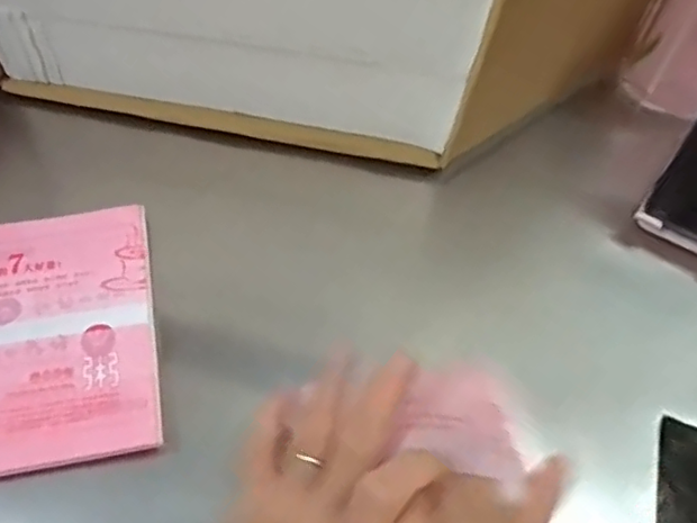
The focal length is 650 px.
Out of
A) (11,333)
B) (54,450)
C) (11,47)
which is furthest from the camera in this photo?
(11,47)

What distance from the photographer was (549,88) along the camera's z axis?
0.49m

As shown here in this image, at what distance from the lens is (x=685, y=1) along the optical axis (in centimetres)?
45.8

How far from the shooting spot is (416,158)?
47.6cm

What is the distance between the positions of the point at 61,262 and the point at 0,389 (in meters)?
0.09

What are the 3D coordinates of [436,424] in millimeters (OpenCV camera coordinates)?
(41, 80, 338)

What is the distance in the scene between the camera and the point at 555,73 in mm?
475

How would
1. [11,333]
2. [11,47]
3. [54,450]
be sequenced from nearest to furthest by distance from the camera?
[54,450], [11,333], [11,47]

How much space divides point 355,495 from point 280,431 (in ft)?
0.19

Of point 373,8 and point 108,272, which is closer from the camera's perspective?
point 108,272

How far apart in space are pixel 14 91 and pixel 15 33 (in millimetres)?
57

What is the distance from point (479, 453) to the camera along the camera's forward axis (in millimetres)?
338

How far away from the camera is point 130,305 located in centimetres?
38.2

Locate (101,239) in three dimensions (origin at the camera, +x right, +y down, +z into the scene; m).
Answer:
(-0.159, -0.014, 0.400)

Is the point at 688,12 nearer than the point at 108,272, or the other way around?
the point at 108,272

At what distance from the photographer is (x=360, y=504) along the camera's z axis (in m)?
0.28

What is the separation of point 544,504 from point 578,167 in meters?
0.28

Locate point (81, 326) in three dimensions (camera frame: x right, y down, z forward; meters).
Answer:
(-0.158, 0.039, 0.369)

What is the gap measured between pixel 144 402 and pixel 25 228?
0.15 m

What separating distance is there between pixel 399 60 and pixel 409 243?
14.7cm

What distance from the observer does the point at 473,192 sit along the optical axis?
510 mm

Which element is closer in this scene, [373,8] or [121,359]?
[121,359]

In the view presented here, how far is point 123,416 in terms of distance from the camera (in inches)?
13.50
